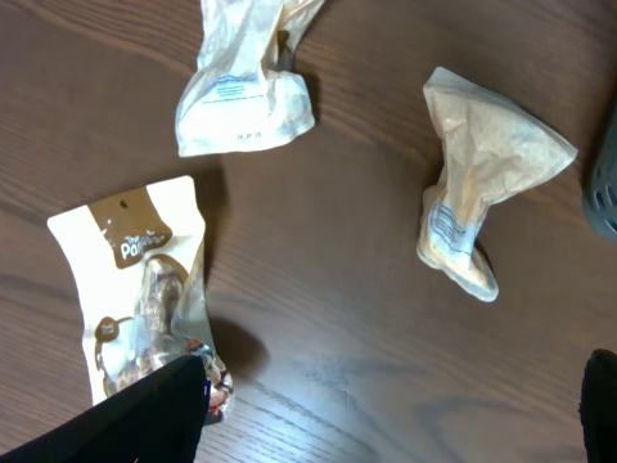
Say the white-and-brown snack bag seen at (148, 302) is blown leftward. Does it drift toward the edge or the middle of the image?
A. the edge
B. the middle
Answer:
A
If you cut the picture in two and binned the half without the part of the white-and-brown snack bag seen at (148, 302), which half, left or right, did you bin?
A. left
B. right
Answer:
B
